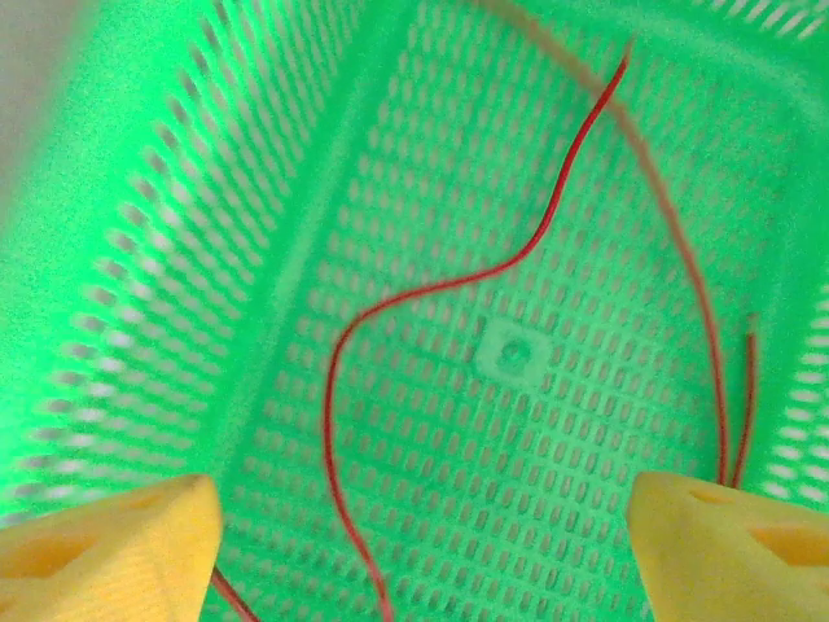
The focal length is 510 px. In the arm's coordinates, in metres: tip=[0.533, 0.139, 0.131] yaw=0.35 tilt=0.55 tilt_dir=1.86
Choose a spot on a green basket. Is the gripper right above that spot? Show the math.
Green basket: at (251, 167)
Spot straight below the gripper: (412, 425)
Error right in the picture ≈ -0.052 m
Error up in the picture ≈ 0.088 m
Picture right, in the arm's axes = (cos(yaw), sin(yaw)) = (cos(0.35), sin(0.35)) = (0.939, 0.343)
Picture up, in the arm's axes = (-sin(yaw), cos(yaw)) = (-0.343, 0.939)
Move = error right × picture right + error up × picture up = -0.052 × (0.939, 0.343) + 0.088 × (-0.343, 0.939) = (-0.079, 0.065) m
Goal = tip + move = (0.533, 0.139) + (-0.079, 0.065) = (0.454, 0.204) m
Distance to move = √((-0.079)² + 0.065²) = 0.102 m
Lined up (within 0.02 m)? 0.102 ≥ 0.02, so no
